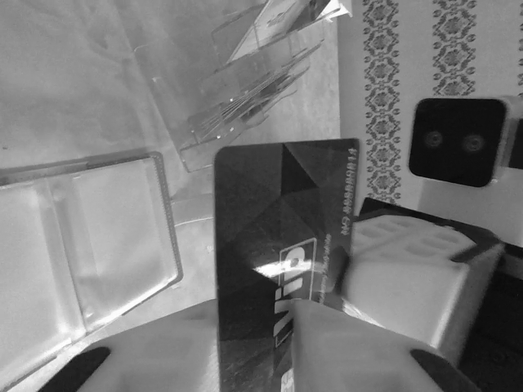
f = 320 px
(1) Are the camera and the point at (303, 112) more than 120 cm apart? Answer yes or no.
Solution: no
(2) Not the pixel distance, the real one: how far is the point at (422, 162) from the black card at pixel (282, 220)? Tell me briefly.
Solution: About 12.1 cm.
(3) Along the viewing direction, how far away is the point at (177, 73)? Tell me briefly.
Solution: Depth: 26.2 cm.
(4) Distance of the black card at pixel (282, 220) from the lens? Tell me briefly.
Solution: Somewhere near 8.2 cm.
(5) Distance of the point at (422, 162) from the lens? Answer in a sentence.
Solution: It's about 16.8 cm away.
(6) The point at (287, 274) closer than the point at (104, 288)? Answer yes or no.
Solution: yes
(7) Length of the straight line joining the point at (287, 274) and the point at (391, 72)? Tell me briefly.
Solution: Roughly 70.2 cm in a straight line.
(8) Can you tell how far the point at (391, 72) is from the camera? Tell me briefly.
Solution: 66.7 cm from the camera.
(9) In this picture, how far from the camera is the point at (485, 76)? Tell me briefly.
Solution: 58.5 cm, roughly.
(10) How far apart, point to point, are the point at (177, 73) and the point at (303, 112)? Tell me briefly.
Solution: Estimated: 27.2 cm.
